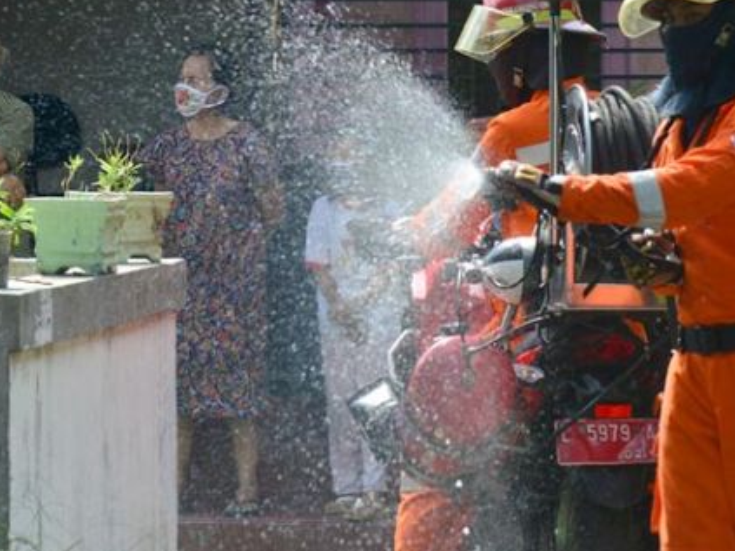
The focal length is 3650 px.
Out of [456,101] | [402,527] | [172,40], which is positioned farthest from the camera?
[172,40]

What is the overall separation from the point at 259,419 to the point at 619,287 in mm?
5107

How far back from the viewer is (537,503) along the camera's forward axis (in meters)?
9.38

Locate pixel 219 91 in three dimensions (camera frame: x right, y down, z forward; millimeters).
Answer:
(-546, -681, 13511)

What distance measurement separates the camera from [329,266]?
13.5 m

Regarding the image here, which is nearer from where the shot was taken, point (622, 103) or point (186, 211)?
point (622, 103)

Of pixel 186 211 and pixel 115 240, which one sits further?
pixel 186 211

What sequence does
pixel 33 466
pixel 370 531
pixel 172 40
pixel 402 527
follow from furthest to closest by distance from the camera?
pixel 172 40
pixel 370 531
pixel 402 527
pixel 33 466

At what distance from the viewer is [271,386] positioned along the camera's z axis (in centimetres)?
1398

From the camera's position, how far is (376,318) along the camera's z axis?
44.5ft

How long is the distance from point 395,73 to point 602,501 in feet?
20.5

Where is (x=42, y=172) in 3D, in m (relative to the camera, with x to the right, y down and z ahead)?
(-1.29, -0.41, 14.58)

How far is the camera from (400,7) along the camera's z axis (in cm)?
1534

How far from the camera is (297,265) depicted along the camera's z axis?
1407 centimetres

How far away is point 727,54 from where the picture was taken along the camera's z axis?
8310mm

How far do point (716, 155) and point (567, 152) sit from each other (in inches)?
51.0

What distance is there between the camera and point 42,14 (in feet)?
68.2

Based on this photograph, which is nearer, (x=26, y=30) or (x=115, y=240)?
(x=115, y=240)

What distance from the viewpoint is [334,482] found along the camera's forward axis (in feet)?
44.2

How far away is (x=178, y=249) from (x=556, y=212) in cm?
579

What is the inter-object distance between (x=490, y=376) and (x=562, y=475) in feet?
1.02

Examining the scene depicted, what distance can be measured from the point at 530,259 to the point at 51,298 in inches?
54.1

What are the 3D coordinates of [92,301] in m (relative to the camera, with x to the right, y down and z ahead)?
(-0.66, 0.06, 8.78)
